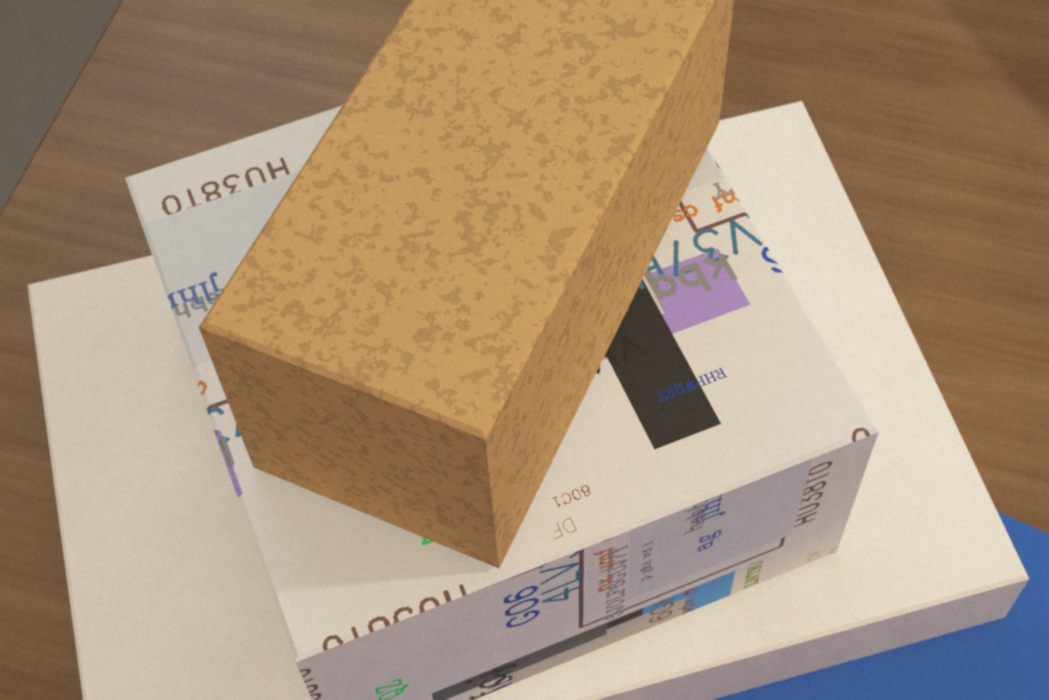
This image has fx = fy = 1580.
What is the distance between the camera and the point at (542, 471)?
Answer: 259 mm.
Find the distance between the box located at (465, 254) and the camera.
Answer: 231 mm.
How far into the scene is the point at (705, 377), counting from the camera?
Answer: 273 mm.
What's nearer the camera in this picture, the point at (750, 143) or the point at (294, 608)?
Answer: The point at (294, 608).
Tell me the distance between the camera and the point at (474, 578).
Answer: 255 mm.
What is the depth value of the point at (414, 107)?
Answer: 245 mm.
